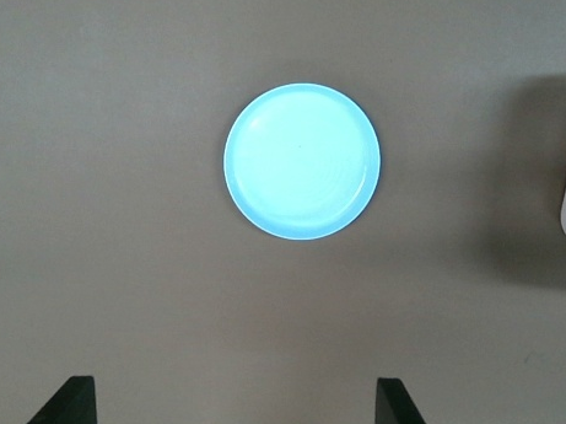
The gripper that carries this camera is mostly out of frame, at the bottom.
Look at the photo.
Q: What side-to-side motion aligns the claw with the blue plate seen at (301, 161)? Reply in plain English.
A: The off-center distance of the blue plate seen at (301, 161) from the gripper centerline is 0.053 metres right.
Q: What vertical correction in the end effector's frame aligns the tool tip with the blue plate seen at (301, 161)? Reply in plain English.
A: The up/down offset of the blue plate seen at (301, 161) from the tool axis, in the tool frame, is 0.103 metres up.
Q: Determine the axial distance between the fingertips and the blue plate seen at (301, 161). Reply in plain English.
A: For the fingertips to be even with the blue plate seen at (301, 161), the arm must advance 0.427 metres.
